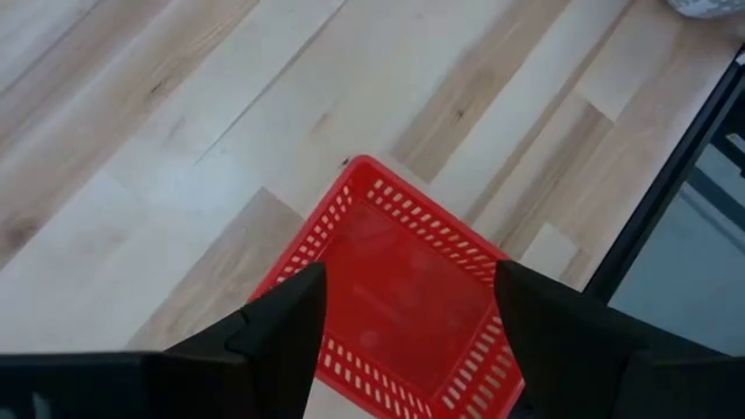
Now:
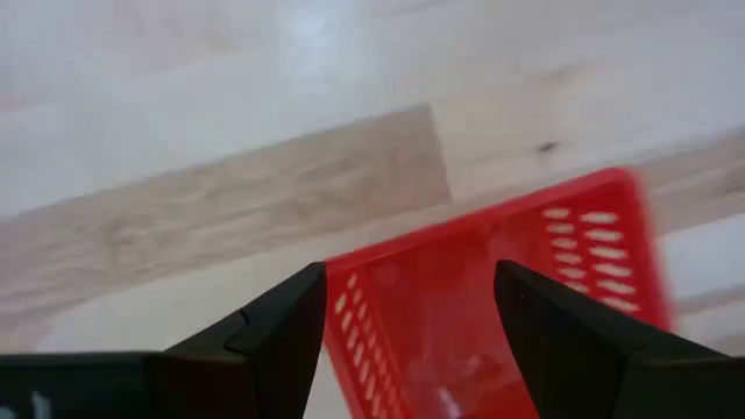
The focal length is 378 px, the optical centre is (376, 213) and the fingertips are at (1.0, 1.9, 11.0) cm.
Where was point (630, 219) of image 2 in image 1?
[386, 177]
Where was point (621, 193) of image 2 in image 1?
[370, 167]
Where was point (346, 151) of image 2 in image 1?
[234, 245]
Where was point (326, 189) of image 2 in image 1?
[238, 273]
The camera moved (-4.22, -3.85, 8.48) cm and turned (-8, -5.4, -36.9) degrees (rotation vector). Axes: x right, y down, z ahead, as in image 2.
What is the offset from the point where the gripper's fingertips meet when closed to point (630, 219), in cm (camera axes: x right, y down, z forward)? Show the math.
Same point in image 1: (386, 177)
Lens distortion: small
Without the rotation = (386, 177) rotated by (8, 5.4, 36.9) degrees = (457, 151)
Parallax in x = 457 - 630 = -173 px
Pixels from centre = 457 - 376 = 81 px
Depth = (focal length * move right - pixels from centre * move ahead) / parallax = (378 * (-4.22) - 81 * 8.48) / (-173) = (-1595.16 - 686.88) / (-173) = -2282.04 / (-173) = 13.2 cm
Right of the camera = (x - centre x) * depth / focal length = (630 - 376) * 13.2 / 378 = 8.9 cm
Down from the camera = (y - centre y) * depth / focal length = (219 - 213) * 13.2 / 378 = 0.2 cm
Offset = (right, down, depth) - fingertips = (8.9, 0.2, 13.2) - (1.0, 1.9, 11.0) = (7.9, -1.7, 2.2) cm
Between the fingers? no
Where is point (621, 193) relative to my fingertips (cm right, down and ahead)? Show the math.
Same point in image 1: (370, 167)
Lens distortion: small
Without the rotation = (370, 167) rotated by (8, 5.4, 36.9) degrees = (450, 132)
Parallax in x = 450 - 621 = -171 px
Pixels from centre = 450 - 376 = 74 px
Depth = (focal length * move right - pixels from centre * move ahead) / parallax = (378 * (-4.22) - 74 * 8.48) / (-171) = (-1595.16 - 627.52) / (-171) = -2222.68 / (-171) = 13.0 cm
Right of the camera = (x - centre x) * depth / focal length = (621 - 376) * 13.0 / 378 = 8.4 cm
Down from the camera = (y - centre y) * depth / focal length = (193 - 213) * 13.0 / 378 = -0.7 cm
Offset = (right, down, depth) - fingertips = (8.4, -0.7, 13.0) - (1.0, 1.9, 11.0) = (7.4, -2.6, 2.0) cm
Between the fingers? no
